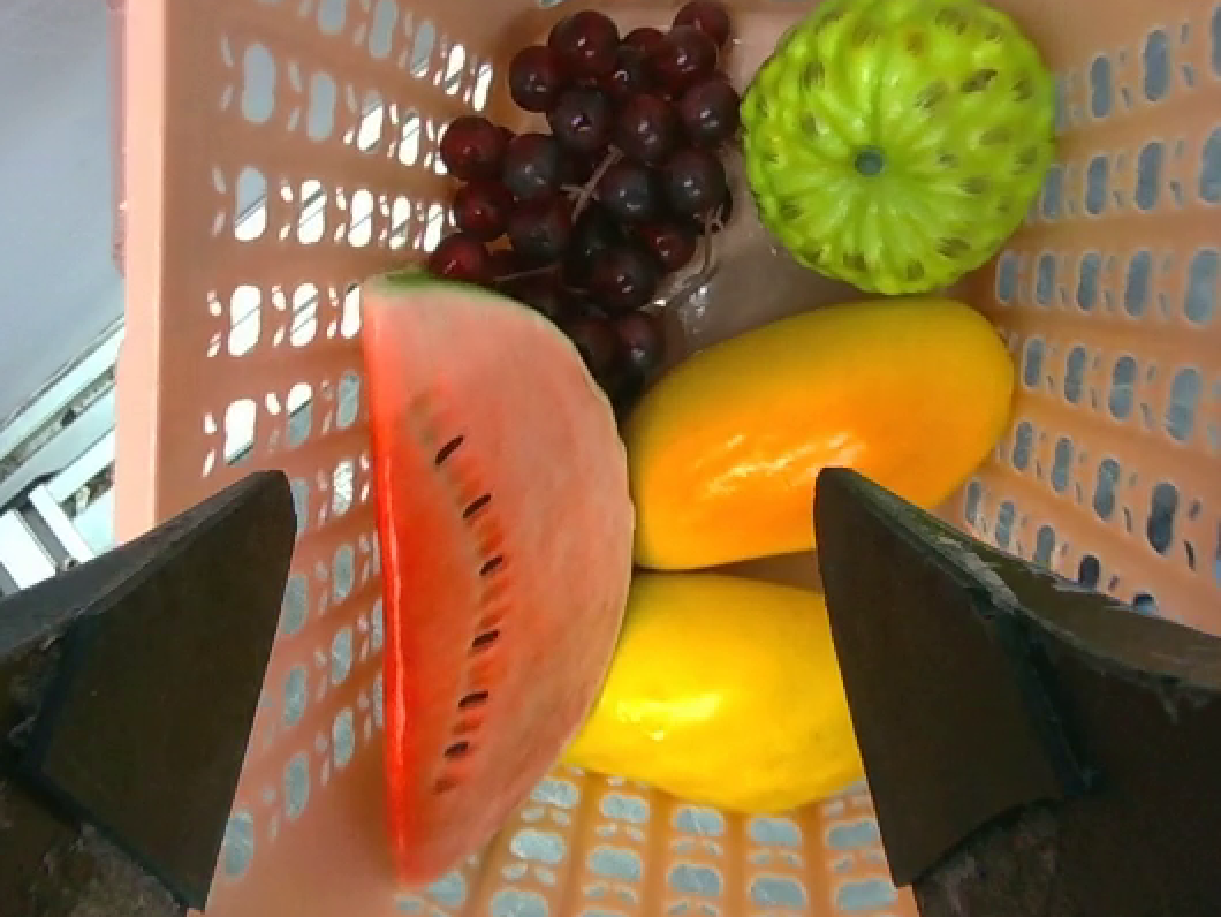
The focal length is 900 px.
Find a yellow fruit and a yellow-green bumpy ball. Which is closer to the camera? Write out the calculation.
Yellow fruit: at (733, 687), depth ≈ 24.0 cm
Yellow-green bumpy ball: at (892, 134), depth ≈ 21.0 cm
Compare the depths: 21.0 < 24.0
Closer to the camera: yellow-green bumpy ball
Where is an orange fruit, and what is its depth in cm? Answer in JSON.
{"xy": [814, 422], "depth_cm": 22.9}
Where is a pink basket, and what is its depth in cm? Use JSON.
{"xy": [249, 169], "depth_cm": 17.2}
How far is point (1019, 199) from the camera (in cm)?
21.8
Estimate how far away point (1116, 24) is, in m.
0.184
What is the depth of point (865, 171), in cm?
21.6
